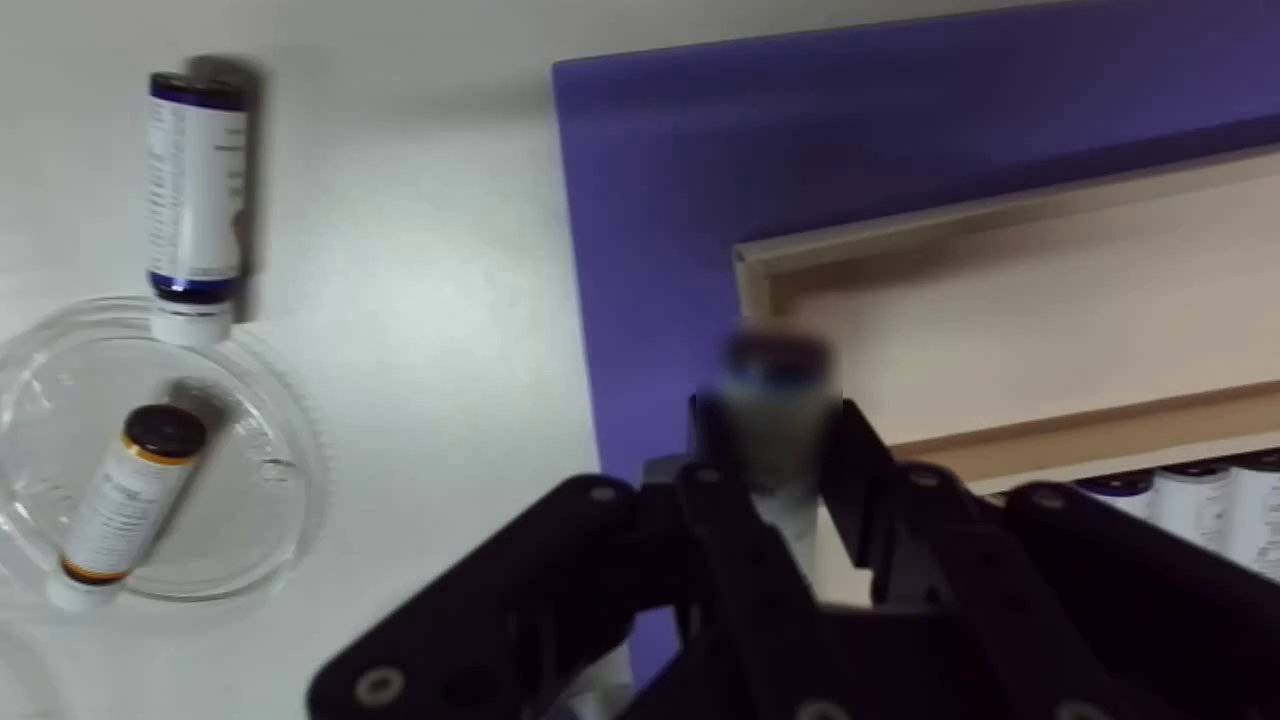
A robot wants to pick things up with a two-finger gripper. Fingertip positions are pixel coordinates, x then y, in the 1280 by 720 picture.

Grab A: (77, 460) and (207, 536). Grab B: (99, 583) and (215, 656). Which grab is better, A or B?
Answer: A

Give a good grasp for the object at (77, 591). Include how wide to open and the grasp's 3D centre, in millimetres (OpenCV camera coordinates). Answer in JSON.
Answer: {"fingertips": [[80, 467], [203, 529]], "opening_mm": 45, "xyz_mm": [-178, 48, 261]}

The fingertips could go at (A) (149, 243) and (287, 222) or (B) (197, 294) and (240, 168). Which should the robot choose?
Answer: A

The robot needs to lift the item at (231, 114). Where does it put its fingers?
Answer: [[141, 199], [291, 226]]

